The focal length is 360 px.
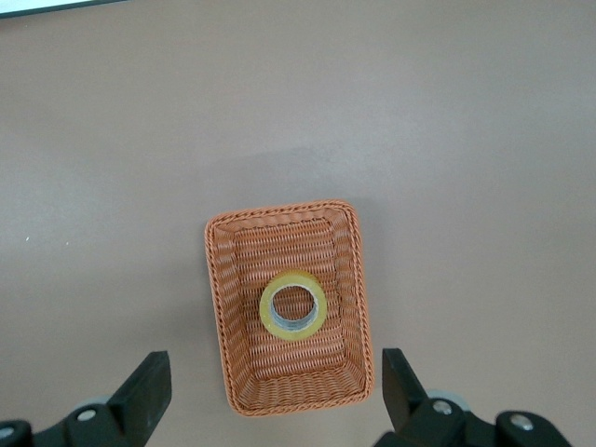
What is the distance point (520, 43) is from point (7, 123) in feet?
2.91

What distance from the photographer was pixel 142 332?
641mm

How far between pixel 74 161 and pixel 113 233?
5.47 inches

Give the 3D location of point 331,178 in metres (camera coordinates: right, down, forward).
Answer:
(0.055, -0.081, 0.626)

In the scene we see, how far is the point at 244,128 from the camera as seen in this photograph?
24.31 inches

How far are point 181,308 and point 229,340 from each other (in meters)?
0.11

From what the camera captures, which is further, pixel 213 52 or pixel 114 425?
pixel 213 52

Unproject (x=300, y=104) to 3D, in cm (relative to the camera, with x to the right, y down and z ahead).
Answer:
(0.0, -20.6, 61.6)

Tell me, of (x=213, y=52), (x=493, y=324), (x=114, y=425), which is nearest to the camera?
(x=114, y=425)

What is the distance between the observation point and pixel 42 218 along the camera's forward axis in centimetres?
62.4

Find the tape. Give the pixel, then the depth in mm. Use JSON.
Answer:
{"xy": [293, 305], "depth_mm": 641}

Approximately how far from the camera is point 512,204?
2.075ft

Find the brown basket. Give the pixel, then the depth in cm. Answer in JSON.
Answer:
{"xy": [348, 307], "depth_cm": 62.2}

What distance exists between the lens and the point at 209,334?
0.64 metres

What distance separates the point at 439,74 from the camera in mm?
614

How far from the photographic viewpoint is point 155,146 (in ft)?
2.03

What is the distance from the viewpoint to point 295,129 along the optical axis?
619mm

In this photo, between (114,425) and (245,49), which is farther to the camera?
(245,49)

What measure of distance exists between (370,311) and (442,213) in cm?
21.6
